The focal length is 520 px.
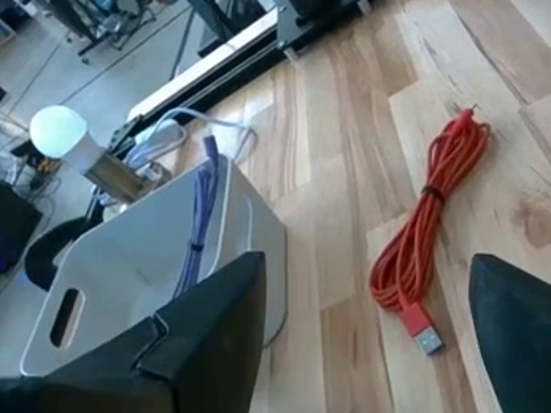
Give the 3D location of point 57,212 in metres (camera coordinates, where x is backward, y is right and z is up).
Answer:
(-3.789, -1.525, -0.037)

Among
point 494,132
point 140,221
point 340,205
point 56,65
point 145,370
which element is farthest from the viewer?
point 56,65

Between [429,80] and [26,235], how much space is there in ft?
12.72

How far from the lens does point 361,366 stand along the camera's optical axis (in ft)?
1.01

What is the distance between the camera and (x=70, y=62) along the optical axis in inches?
215.72

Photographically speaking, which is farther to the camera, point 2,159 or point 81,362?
point 2,159

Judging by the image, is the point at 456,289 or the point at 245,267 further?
the point at 456,289

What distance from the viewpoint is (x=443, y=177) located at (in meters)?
0.34

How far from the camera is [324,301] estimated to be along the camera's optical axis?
0.36 metres

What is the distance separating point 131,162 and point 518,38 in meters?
0.46

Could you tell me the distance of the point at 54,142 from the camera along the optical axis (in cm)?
59.0

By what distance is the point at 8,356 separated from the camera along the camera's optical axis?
2.86 m

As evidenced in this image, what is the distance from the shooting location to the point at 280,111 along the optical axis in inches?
23.03

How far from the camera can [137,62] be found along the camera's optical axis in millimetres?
4720

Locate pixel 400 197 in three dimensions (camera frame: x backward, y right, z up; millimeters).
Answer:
(-374, 93, 6)

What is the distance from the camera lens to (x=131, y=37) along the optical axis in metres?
5.28

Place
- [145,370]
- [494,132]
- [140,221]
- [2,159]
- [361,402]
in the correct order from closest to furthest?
[145,370]
[361,402]
[494,132]
[140,221]
[2,159]

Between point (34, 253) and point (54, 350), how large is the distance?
27.7 centimetres

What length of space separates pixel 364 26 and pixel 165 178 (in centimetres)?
30.2

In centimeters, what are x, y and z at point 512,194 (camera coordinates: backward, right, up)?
(-31.2, 15.0, 0.7)

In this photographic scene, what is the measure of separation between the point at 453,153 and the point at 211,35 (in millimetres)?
2064

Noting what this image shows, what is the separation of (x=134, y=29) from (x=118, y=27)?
6.95 inches
